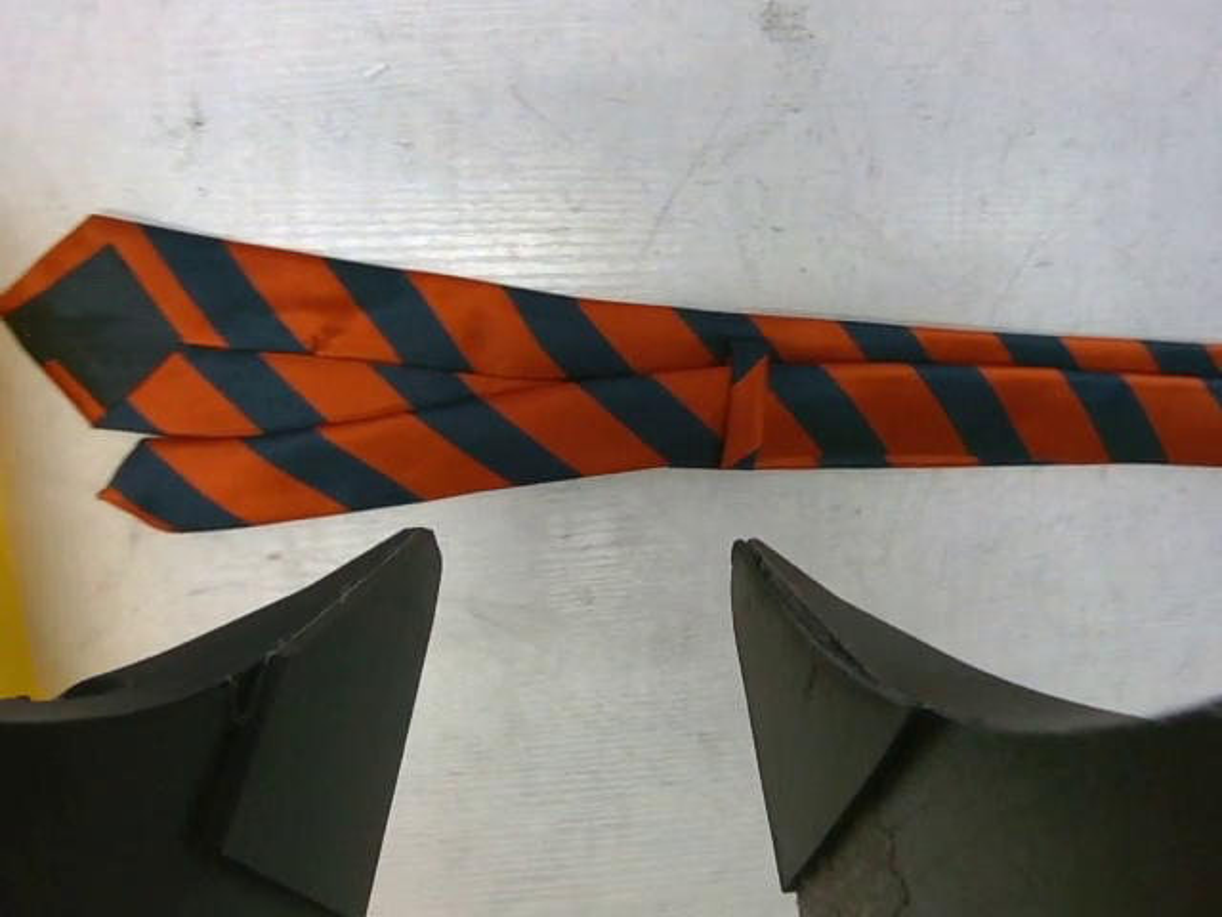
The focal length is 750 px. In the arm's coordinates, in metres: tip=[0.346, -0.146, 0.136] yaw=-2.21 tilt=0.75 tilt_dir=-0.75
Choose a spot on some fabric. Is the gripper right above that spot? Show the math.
Fabric: pixel (298, 386)
Where the gripper would land: (563, 468)
Offset right in the picture ≈ -0.090 m
Offset up in the picture ≈ 0.028 m
Picture right, in the arm's axes = (cos(yaw), sin(yaw)) = (cos(-2.21), sin(-2.21)) = (-0.597, -0.803)
Picture up, in the arm's axes = (-sin(yaw), cos(yaw)) = (0.803, -0.597)
Move = offset right · picture right + offset up · picture up = -0.090 · (-0.597, -0.803) + 0.028 · (0.803, -0.597) = (0.076, 0.056) m
Target = tip + move = (0.346, -0.146) + (0.076, 0.056) = (0.422, -0.090) m
Distance to move = √(0.076² + 0.056²) = 0.094 m
Lined up (within 0.02 m)? 0.094 ≥ 0.02, so no
